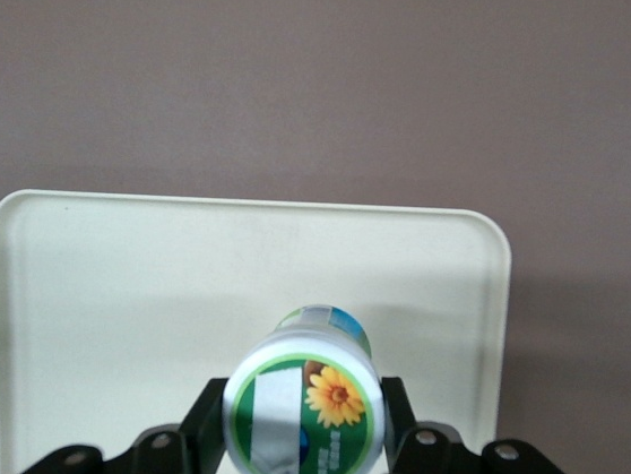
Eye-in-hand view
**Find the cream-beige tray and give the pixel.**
(126, 289)

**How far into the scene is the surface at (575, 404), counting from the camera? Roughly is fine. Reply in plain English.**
I'd say 303 mm.

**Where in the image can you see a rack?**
I don't see any rack in this image.

